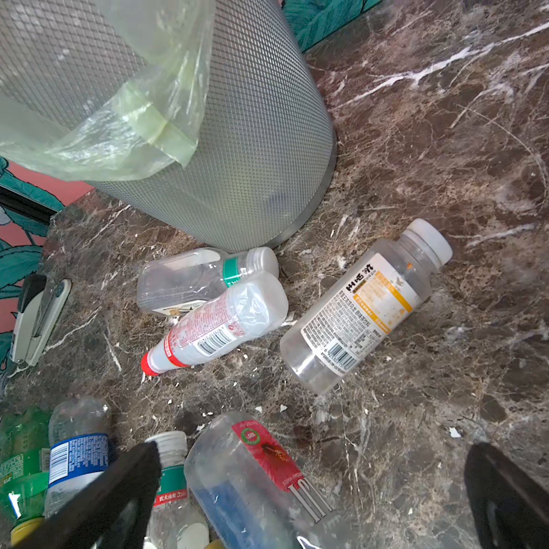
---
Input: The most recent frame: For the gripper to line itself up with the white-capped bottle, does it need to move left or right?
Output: Left.
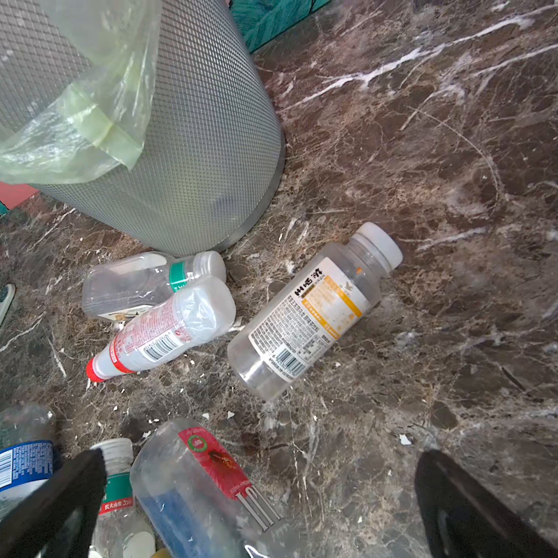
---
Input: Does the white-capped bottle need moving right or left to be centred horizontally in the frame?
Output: Right.
